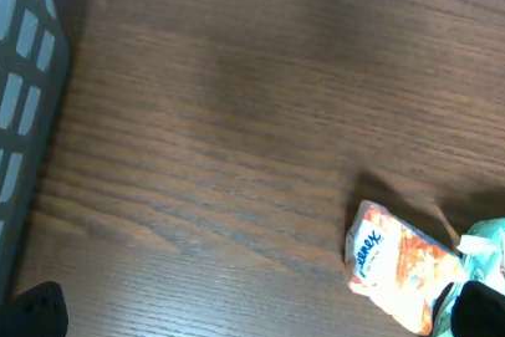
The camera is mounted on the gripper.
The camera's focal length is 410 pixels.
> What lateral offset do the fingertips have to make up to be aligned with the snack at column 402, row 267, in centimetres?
7.9 centimetres right
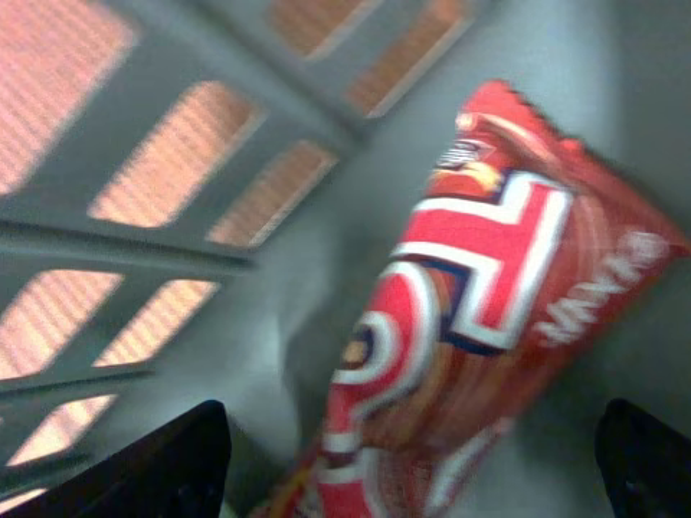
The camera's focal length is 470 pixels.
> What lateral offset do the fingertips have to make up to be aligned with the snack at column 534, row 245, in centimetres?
2.4 centimetres right
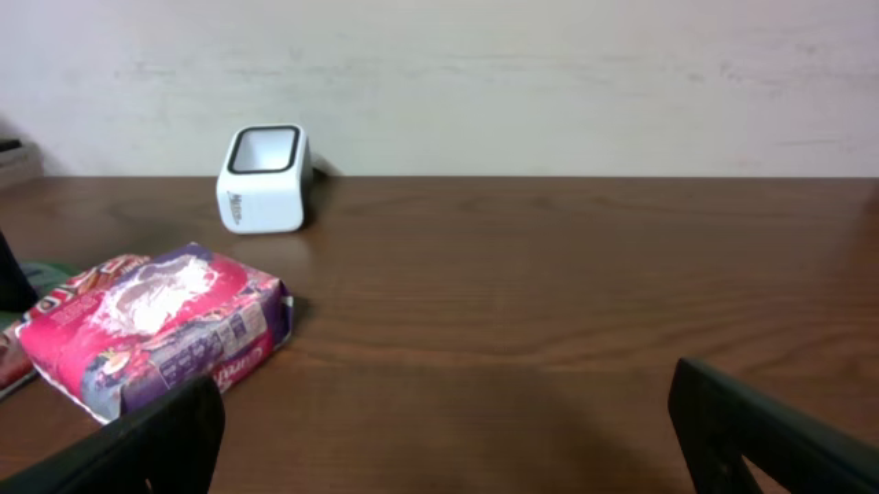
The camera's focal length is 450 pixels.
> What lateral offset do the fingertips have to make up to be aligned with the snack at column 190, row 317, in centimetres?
15.8 centimetres left
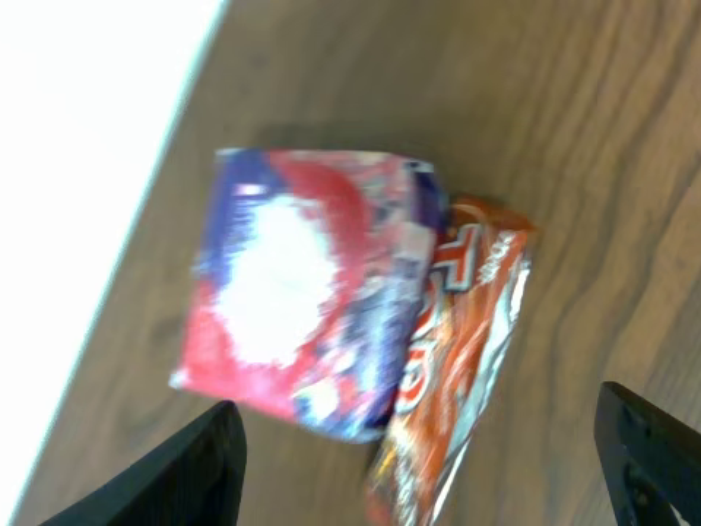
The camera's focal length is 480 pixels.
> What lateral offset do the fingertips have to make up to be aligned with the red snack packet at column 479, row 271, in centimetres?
3.1 centimetres right
